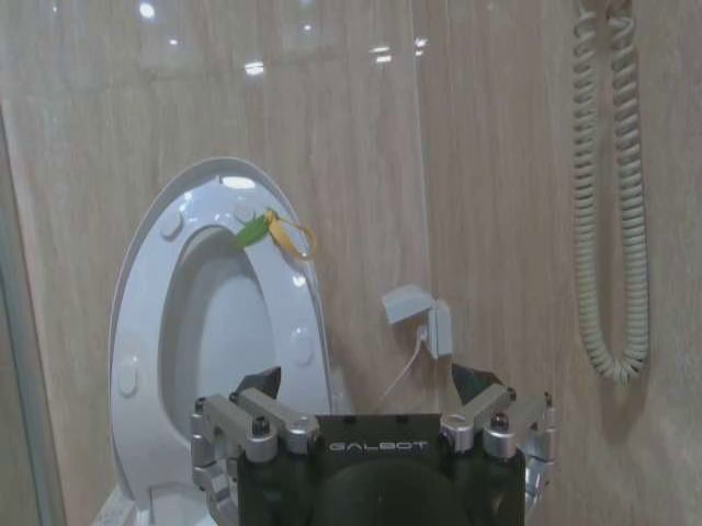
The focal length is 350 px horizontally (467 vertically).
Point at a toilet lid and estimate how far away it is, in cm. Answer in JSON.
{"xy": [211, 312], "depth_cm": 69.9}
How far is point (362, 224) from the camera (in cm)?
98.3
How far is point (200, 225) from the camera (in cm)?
63.5
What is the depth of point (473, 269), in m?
0.699
